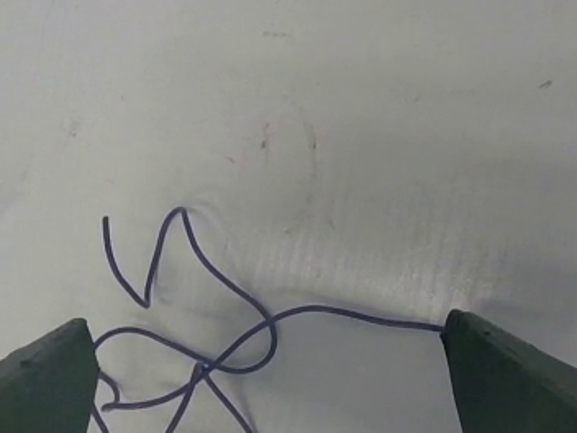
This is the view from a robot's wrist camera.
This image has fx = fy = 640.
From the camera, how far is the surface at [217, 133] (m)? 0.218m.
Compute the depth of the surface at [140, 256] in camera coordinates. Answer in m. 0.223m.
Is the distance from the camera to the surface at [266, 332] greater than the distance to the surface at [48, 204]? No.
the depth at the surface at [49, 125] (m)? 0.242m.
